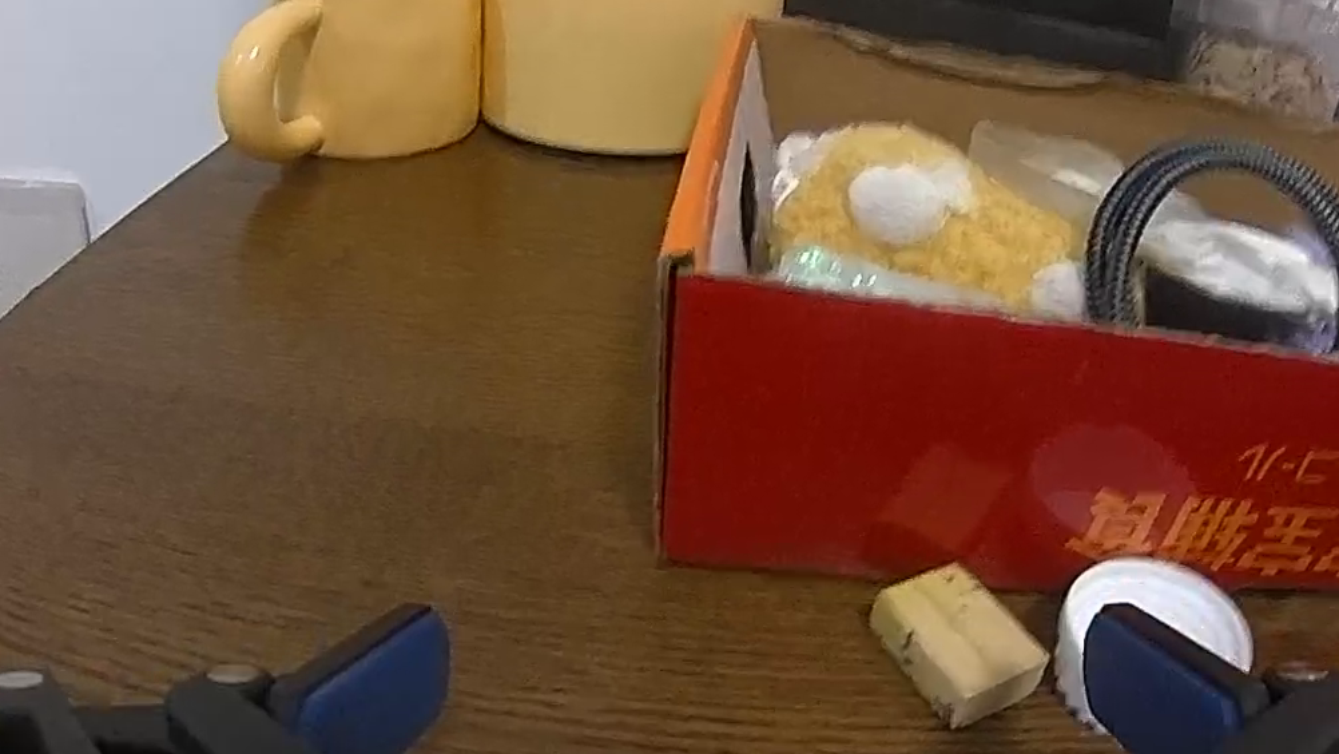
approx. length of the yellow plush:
3.0 inches
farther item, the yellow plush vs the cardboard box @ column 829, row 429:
The yellow plush
